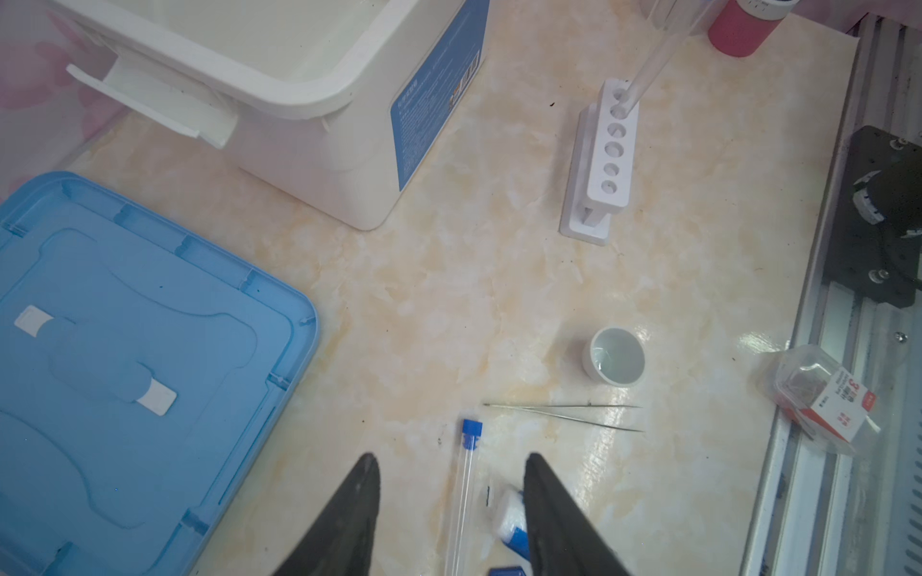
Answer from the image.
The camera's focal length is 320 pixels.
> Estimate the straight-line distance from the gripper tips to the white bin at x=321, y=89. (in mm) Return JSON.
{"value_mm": 160}
